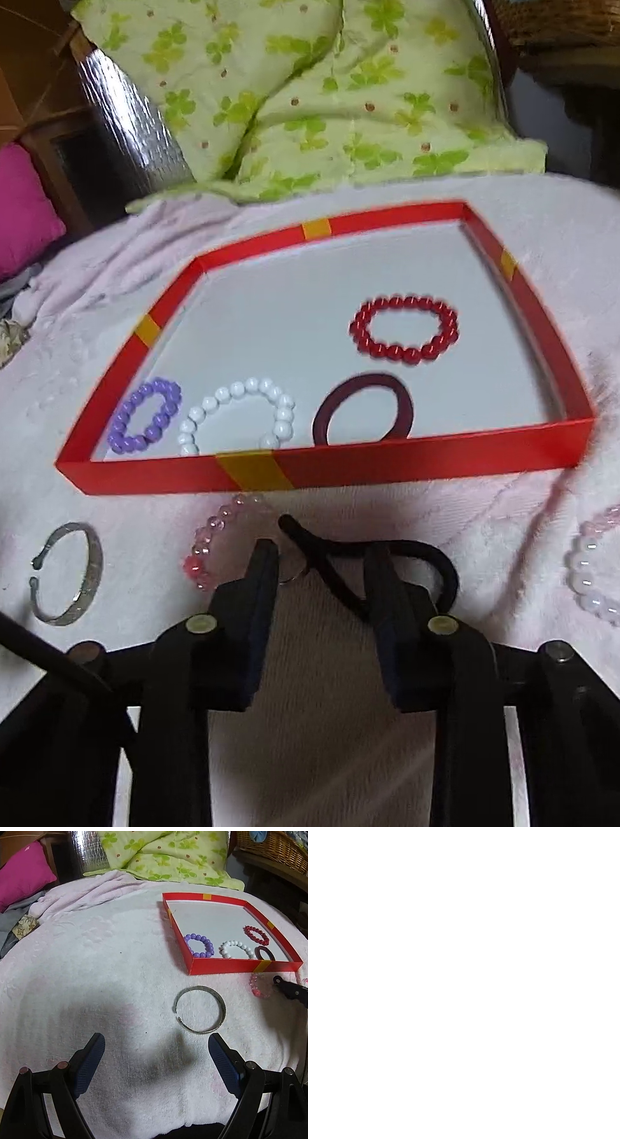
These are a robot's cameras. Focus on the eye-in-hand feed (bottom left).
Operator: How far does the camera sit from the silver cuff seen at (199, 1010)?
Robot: 17.2 centimeters.
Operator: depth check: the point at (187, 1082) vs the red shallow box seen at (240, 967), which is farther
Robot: The red shallow box seen at (240, 967).
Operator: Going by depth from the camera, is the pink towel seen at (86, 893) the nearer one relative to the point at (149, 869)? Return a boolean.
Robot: True
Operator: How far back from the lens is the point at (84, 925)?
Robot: 31.2 centimeters.
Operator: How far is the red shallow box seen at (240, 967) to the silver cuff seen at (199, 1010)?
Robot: 9.3 centimeters.
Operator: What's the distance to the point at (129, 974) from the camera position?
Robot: 21.0 centimeters.
